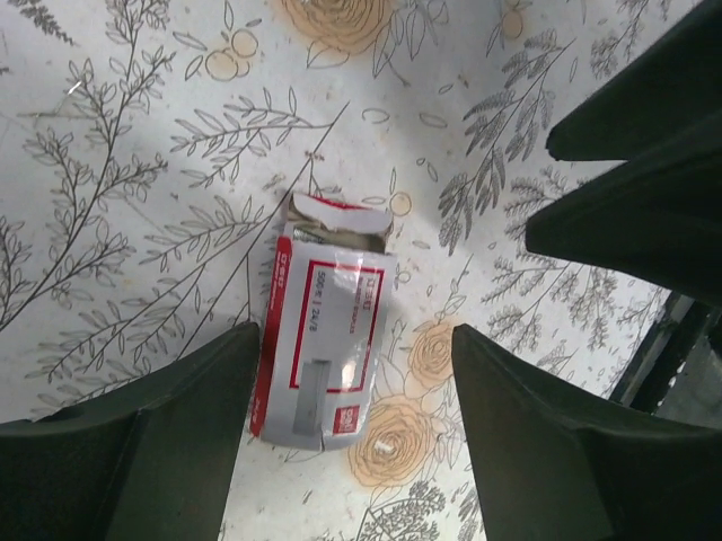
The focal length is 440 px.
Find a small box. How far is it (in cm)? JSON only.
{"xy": [334, 269], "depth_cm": 14.0}
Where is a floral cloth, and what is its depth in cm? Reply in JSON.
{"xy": [164, 123], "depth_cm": 13.1}
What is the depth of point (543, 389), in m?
0.089
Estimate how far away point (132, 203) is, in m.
0.131
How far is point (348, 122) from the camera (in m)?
0.155
